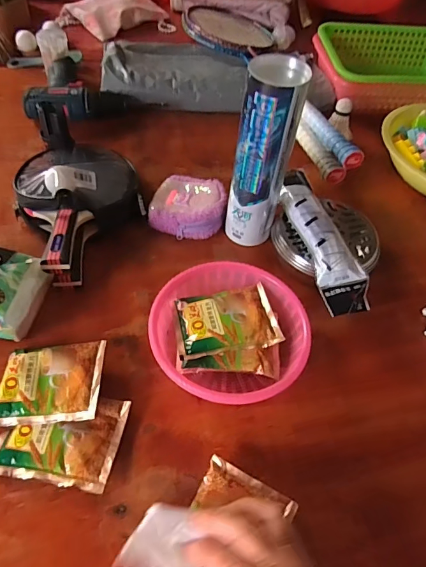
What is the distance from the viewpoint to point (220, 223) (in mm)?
585

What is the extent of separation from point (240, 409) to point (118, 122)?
558mm

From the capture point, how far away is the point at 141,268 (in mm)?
550

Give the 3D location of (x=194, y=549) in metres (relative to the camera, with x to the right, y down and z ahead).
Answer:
(-0.015, 0.206, 0.322)

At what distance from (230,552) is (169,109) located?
0.696 meters

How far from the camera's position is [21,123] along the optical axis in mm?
726

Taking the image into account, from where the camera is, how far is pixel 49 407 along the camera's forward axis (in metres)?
0.409

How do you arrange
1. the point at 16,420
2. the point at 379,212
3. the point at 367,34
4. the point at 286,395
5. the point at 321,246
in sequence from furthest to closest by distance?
1. the point at 367,34
2. the point at 379,212
3. the point at 321,246
4. the point at 286,395
5. the point at 16,420

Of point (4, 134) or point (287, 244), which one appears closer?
point (287, 244)

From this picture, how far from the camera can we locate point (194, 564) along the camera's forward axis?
1.033 ft

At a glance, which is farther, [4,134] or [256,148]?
[4,134]

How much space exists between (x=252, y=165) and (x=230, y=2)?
732 millimetres

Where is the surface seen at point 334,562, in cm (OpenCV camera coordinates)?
(10.7, 24.6, 36.6)

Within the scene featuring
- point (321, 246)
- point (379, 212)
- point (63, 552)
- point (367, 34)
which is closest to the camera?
point (63, 552)

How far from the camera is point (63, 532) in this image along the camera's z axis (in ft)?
1.196

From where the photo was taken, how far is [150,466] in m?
0.402

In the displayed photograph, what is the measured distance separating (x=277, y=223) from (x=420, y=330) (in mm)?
228

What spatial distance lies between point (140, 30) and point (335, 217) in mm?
728

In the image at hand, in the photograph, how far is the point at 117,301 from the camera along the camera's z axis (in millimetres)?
515

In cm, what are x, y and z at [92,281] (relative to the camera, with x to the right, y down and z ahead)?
(-15.3, -0.2, 52.8)

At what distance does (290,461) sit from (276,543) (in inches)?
4.19

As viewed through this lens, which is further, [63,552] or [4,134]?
[4,134]

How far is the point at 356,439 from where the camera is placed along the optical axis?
43.6 cm
